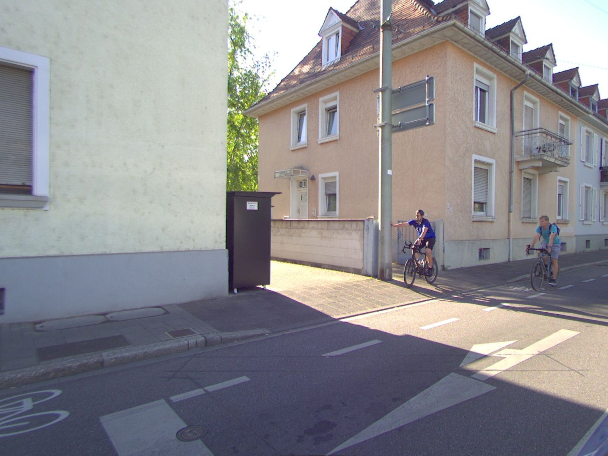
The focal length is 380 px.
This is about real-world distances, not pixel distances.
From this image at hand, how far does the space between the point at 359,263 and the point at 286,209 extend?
30.5 ft

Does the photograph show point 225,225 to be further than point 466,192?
No

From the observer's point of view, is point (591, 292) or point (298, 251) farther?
point (298, 251)

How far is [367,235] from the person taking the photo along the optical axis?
10007 millimetres

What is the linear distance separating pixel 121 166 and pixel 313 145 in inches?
466

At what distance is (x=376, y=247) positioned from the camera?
32.3ft

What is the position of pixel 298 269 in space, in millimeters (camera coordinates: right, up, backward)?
(-146, -1125, -10565)

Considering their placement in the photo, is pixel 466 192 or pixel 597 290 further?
pixel 466 192

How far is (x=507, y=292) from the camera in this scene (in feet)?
27.6

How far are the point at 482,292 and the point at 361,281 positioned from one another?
2.78 m

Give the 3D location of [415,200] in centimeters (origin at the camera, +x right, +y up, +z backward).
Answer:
(386, 93, -1284)

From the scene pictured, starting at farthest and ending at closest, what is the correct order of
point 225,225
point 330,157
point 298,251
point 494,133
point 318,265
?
point 330,157
point 494,133
point 298,251
point 318,265
point 225,225

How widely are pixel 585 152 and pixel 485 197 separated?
1117cm

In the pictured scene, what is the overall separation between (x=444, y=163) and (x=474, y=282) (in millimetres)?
4068

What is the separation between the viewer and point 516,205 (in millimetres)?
15091

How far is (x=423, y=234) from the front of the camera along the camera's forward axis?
9.10 meters

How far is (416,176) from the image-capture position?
12.8 m

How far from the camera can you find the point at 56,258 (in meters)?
5.63

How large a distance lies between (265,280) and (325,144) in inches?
391

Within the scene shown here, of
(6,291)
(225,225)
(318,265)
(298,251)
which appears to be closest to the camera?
(6,291)

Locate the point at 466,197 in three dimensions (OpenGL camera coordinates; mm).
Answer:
(5581, 1001, -12681)

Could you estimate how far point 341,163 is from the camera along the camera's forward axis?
15719mm

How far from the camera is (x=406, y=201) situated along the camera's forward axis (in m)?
13.2
